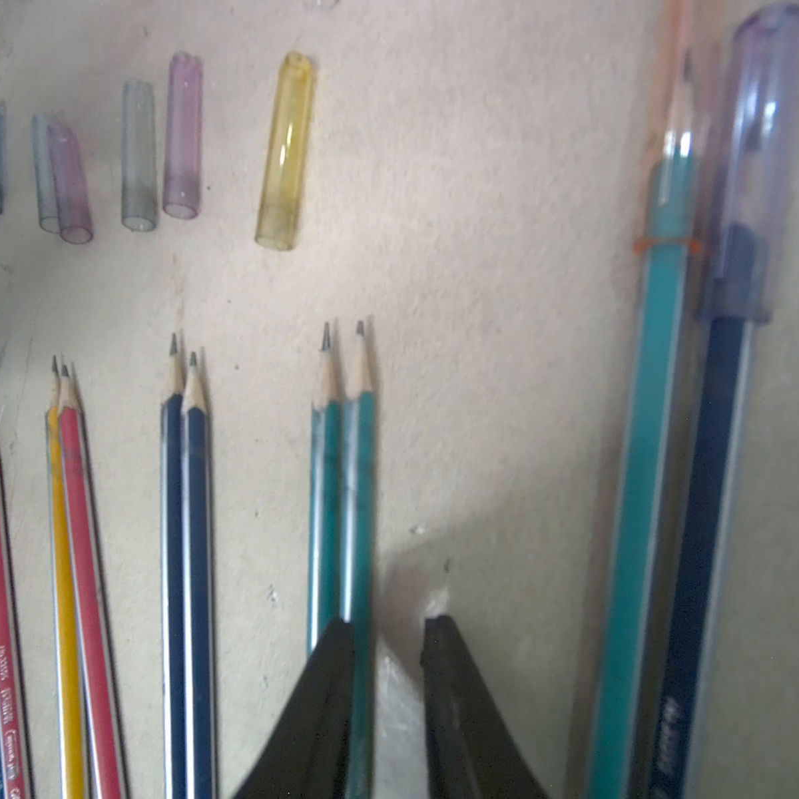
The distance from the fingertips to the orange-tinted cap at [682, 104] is 5 inches.
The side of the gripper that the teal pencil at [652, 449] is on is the right.
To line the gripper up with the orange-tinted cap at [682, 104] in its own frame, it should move 2 inches right and 4 inches up.
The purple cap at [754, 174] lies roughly 4 inches from the fingertips.
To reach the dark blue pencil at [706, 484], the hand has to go right.
